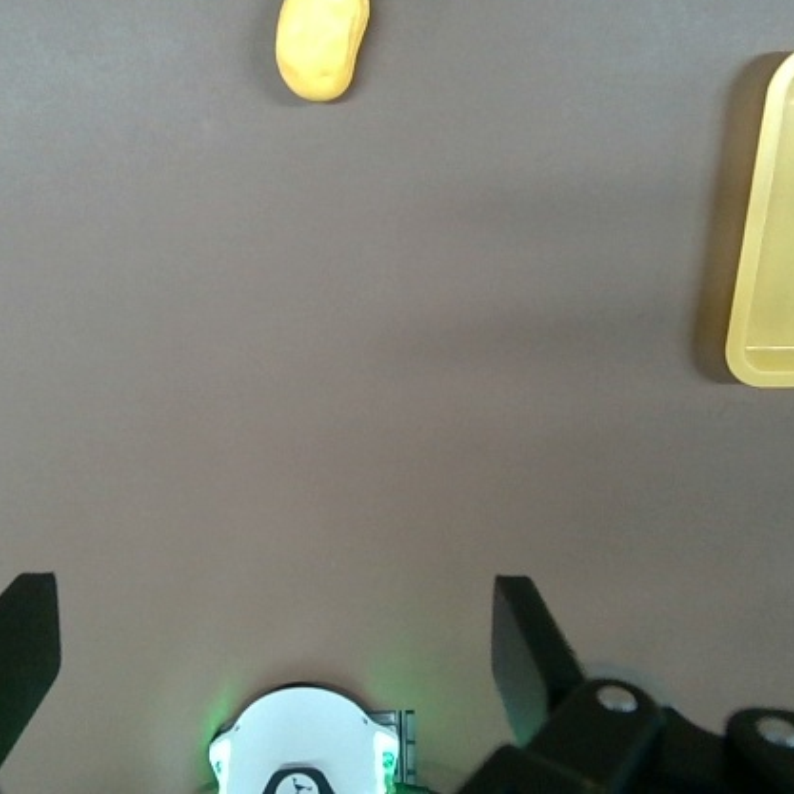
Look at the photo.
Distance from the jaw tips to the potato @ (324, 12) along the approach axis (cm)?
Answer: 34.7 cm.
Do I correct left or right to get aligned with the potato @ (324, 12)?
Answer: Right.
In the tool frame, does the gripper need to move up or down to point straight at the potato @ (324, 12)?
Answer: Up.
